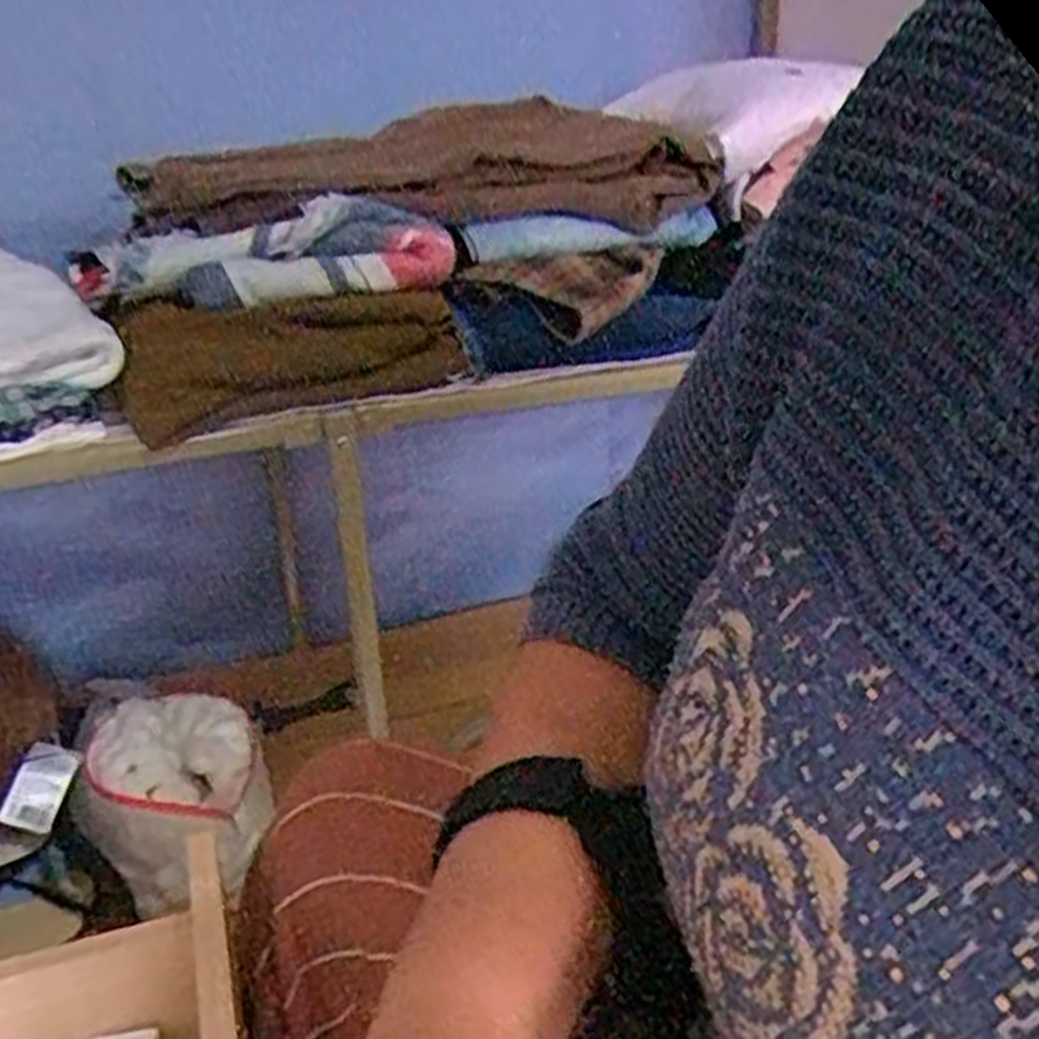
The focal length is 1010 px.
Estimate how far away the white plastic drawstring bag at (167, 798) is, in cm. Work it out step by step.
Endpoints: (151, 693), (151, 920)
Real size ≈ 21.5 cm
Apparent size = 920 − 693 = 227 px
Depth = focal length × real size / apparent size = 1010 × 21.5 / 227 = 95.7 cm
